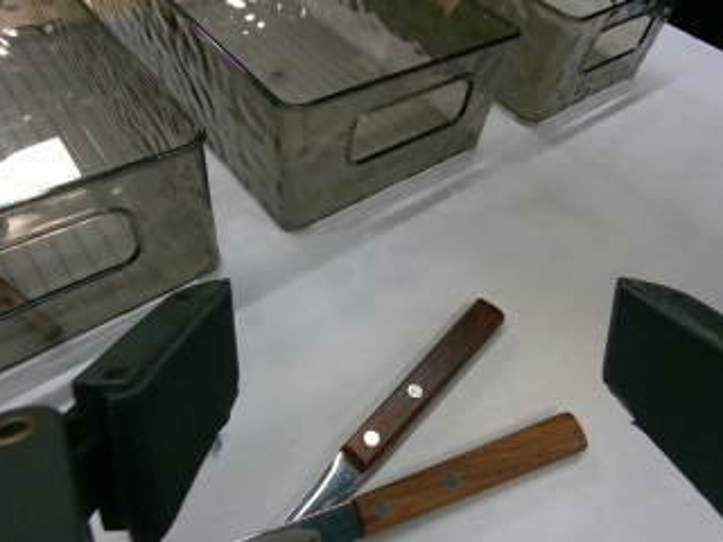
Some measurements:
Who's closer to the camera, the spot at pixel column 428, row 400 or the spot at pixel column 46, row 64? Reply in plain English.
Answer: The spot at pixel column 428, row 400 is nearer the lens.
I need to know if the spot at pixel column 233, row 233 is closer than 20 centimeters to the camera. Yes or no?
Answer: No.
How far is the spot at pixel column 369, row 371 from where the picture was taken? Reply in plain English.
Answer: Depth: 21.3 centimeters.
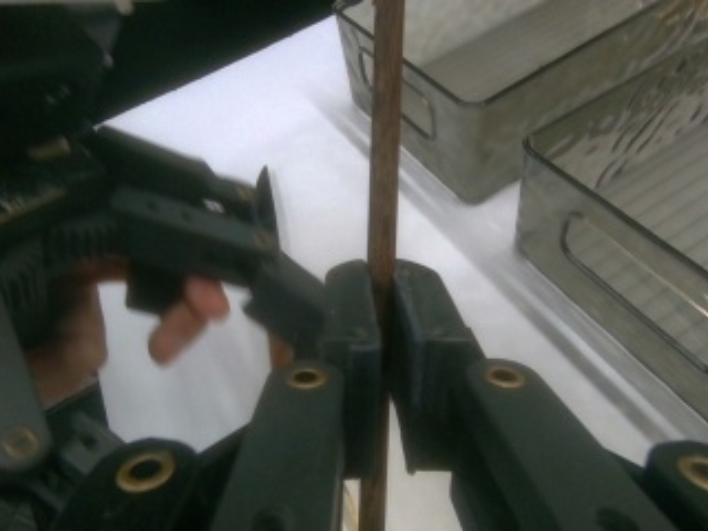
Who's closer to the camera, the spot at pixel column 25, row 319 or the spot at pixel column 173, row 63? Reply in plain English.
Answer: The spot at pixel column 25, row 319 is nearer the lens.
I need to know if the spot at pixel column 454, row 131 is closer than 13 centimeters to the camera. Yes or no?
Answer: No.
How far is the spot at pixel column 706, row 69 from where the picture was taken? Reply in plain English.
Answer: Depth: 26.3 centimeters.
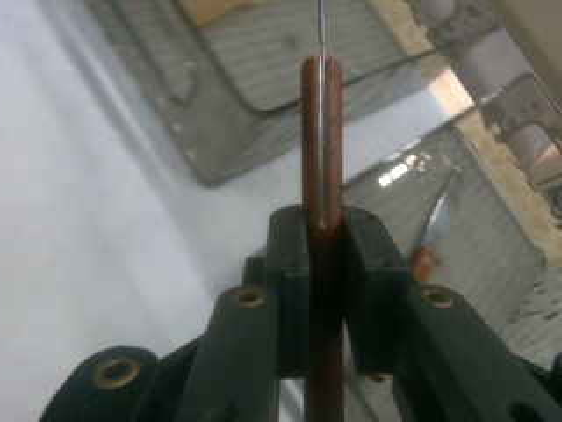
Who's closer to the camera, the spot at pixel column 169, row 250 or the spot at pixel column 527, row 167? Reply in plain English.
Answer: The spot at pixel column 169, row 250 is nearer the lens.
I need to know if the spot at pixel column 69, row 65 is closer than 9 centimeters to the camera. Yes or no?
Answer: No.
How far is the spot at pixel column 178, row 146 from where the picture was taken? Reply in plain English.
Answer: Depth: 21.2 centimeters.
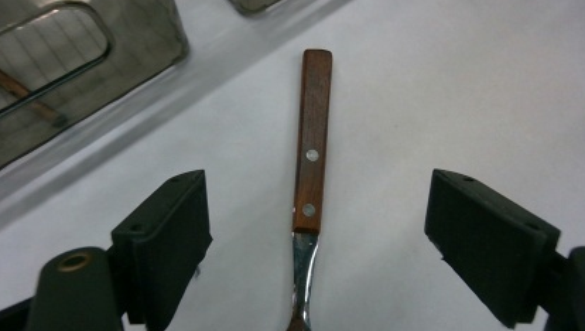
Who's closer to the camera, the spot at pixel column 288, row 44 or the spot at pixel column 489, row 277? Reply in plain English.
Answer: The spot at pixel column 489, row 277 is nearer the lens.
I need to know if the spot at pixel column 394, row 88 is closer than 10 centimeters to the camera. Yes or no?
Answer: No.
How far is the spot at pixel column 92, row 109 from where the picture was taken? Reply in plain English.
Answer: Depth: 15.3 centimeters.
